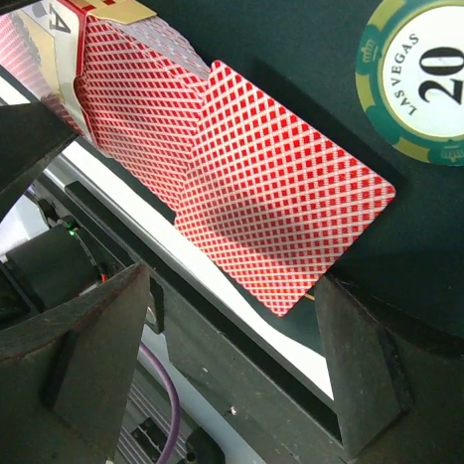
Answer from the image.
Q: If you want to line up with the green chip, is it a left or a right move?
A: From what I can see, right.
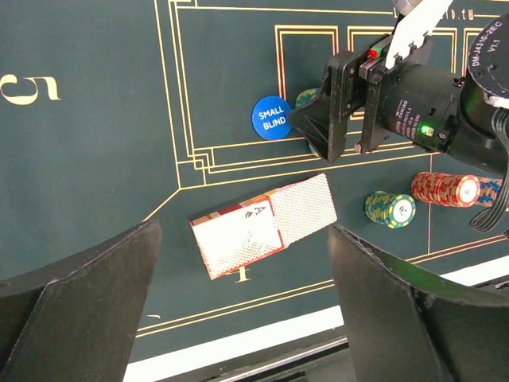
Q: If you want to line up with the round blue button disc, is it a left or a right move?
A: From what I can see, right.
